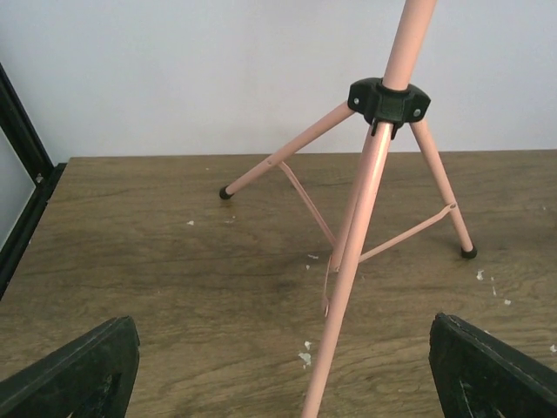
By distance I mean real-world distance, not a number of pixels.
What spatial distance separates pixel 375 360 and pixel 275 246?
0.194 m

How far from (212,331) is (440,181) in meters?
0.297

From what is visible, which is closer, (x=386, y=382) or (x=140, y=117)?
(x=386, y=382)

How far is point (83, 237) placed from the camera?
0.467m

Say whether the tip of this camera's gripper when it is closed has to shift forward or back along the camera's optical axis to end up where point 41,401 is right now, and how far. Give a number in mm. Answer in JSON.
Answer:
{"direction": "back", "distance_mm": 37}

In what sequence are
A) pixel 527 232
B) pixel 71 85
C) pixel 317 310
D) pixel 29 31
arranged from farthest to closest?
pixel 527 232, pixel 71 85, pixel 29 31, pixel 317 310

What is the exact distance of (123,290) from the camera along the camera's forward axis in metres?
0.417

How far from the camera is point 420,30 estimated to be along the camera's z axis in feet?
0.730

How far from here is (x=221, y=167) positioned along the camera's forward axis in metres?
0.594

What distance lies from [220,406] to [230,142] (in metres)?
0.419

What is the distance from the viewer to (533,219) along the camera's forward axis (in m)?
0.560

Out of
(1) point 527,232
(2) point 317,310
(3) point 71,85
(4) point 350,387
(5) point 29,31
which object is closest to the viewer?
(4) point 350,387

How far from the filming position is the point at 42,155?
56.8 centimetres

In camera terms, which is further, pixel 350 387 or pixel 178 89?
pixel 178 89

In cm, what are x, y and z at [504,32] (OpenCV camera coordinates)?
(34.4, -27.7, 52.1)

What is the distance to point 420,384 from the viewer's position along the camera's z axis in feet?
1.198

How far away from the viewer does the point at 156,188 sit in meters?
0.547

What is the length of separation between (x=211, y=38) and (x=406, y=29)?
33.8 centimetres

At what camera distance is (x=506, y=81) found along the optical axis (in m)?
0.584

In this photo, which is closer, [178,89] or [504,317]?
[504,317]

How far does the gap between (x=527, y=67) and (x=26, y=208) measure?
0.867 metres

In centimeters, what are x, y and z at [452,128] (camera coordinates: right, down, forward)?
(32.5, -15.9, 64.4)

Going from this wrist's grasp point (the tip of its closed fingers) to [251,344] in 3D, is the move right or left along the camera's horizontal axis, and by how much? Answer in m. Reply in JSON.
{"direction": "left", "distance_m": 0.034}

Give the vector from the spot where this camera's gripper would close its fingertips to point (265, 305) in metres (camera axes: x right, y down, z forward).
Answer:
(-0.020, 0.079, 0.322)

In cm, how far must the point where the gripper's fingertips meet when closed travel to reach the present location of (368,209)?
17.9

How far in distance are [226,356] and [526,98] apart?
669mm

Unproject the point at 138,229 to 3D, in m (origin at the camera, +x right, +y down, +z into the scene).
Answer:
(-0.204, 0.025, 0.485)
